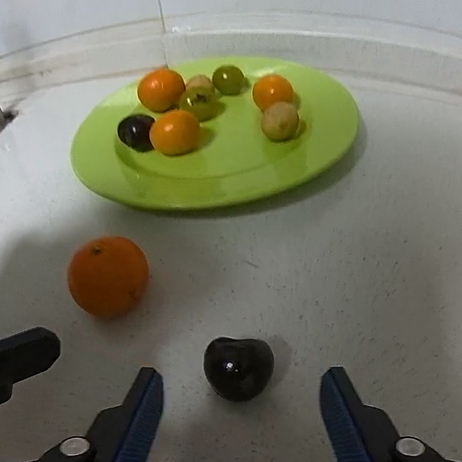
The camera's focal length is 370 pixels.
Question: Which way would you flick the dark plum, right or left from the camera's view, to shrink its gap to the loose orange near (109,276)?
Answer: Left

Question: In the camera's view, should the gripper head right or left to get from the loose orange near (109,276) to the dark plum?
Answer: Right

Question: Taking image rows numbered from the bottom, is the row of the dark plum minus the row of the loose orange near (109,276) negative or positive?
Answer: Negative

